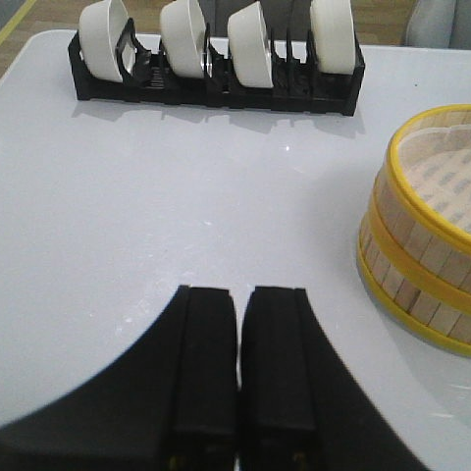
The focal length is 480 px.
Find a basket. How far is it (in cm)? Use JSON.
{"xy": [456, 244], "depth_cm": 36.5}
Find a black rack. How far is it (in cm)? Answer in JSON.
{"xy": [303, 88], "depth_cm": 70.3}
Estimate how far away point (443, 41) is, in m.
0.943
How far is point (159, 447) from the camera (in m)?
0.063
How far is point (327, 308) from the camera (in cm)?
46.2
